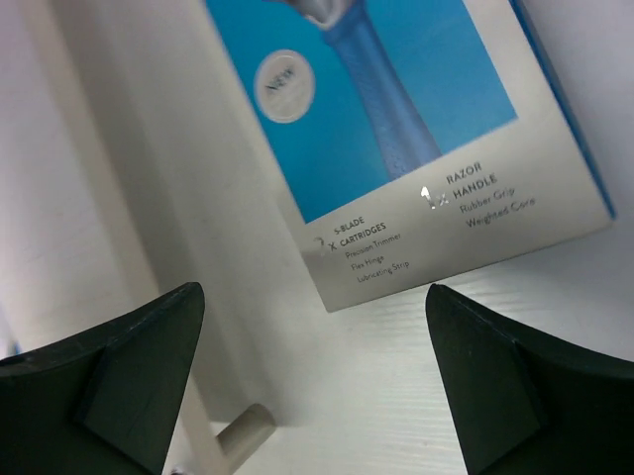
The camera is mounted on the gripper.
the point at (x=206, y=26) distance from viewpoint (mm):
174
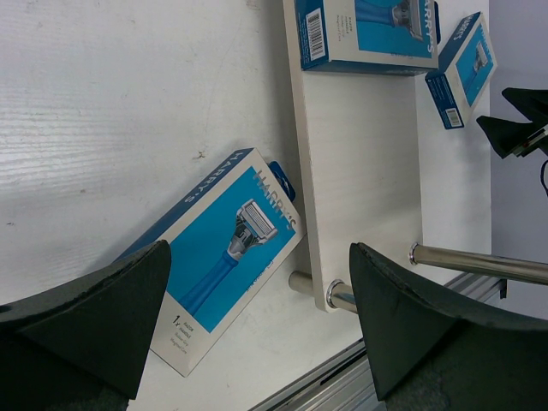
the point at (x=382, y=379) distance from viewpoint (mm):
106
